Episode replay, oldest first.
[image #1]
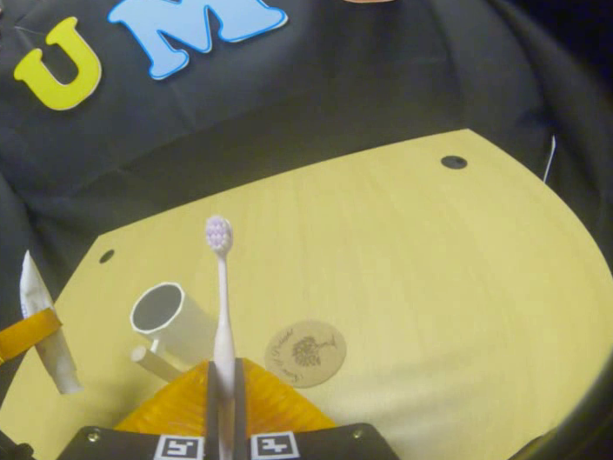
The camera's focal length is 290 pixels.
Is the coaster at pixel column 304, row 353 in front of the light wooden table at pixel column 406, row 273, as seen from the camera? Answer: Yes.
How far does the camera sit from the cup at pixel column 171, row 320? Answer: 10.2 inches.
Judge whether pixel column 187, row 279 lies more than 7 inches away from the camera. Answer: Yes.
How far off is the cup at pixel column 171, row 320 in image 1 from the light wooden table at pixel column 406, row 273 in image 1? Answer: 11.6 inches.
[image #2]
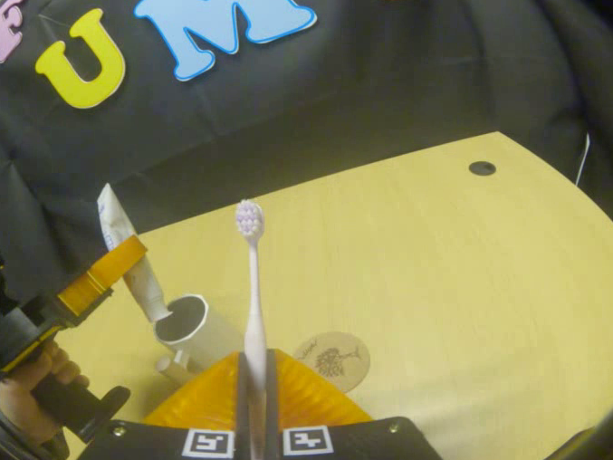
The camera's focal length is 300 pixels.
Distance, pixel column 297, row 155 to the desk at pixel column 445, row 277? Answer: 18.0 inches.
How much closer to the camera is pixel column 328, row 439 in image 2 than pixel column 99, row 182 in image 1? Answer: 24.6 inches.
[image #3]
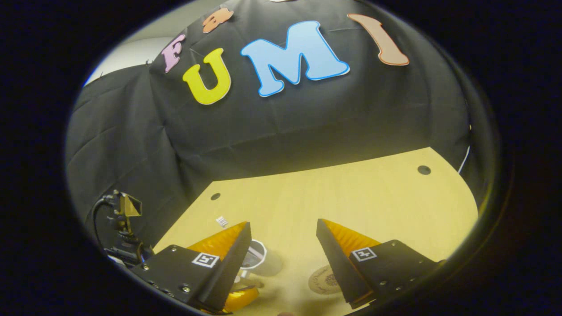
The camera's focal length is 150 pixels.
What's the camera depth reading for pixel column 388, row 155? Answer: 18.3 inches.
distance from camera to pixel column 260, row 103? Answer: 21.8 inches.
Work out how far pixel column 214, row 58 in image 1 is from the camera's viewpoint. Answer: 19.0 inches.
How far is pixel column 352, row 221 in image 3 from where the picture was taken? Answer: 11.7 inches.
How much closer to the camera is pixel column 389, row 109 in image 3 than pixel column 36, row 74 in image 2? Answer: 4.0 inches.
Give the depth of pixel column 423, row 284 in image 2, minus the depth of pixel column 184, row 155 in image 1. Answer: -11.6 inches.
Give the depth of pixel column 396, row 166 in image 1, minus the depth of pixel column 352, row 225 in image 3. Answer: 11.1 inches.
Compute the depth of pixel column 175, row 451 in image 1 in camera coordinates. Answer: 2.0 inches.
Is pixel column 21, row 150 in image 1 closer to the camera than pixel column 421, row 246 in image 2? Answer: No.
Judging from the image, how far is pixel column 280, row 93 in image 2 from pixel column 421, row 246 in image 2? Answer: 17.4 inches.
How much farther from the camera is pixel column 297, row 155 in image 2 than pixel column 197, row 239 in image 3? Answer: 11.4 inches.
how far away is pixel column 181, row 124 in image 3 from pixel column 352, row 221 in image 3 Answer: 40.5 inches.
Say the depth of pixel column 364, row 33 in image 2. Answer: 17.5 inches.
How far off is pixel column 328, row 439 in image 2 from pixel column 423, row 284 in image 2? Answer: 12.8 inches.
